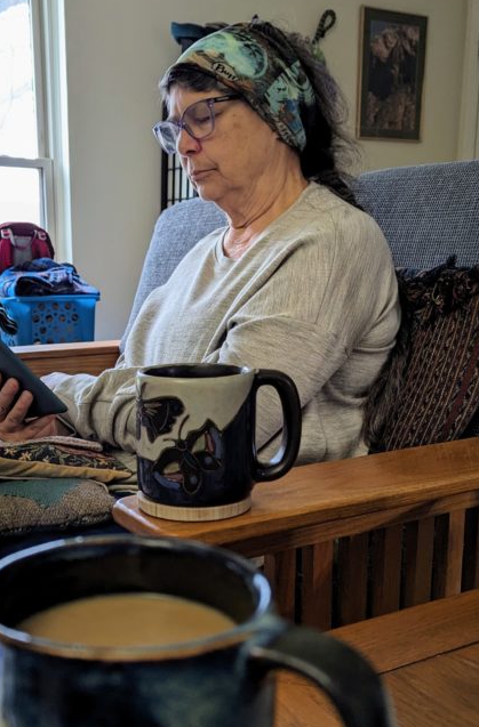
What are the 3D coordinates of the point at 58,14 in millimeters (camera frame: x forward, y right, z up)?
(3230, -717, 1376)

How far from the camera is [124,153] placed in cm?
336

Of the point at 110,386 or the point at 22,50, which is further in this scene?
the point at 22,50

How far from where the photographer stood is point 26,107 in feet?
10.9

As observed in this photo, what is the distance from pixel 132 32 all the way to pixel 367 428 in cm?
269

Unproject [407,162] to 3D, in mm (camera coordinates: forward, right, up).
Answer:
(4172, 844, 1009)

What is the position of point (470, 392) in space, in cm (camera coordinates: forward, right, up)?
(107, 30, -4)

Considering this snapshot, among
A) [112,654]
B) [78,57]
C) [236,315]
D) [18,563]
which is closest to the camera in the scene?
[112,654]

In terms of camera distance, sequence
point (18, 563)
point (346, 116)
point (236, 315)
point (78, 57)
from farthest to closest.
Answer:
point (78, 57) > point (346, 116) > point (236, 315) > point (18, 563)

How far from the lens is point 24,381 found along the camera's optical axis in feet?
3.61

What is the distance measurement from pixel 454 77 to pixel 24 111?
2.26 meters

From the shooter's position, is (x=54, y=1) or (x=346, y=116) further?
(x=54, y=1)

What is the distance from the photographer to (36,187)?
337cm

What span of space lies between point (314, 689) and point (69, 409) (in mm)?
695

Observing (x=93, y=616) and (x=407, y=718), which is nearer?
(x=93, y=616)

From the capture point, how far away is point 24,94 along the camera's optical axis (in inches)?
130

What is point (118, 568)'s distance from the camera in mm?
314

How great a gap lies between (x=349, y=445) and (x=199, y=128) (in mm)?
501

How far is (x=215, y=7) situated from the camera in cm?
352

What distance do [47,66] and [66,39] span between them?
17cm

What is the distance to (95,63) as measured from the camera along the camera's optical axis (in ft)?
10.7

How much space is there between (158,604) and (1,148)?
3.26 meters

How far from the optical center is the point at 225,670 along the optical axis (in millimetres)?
242
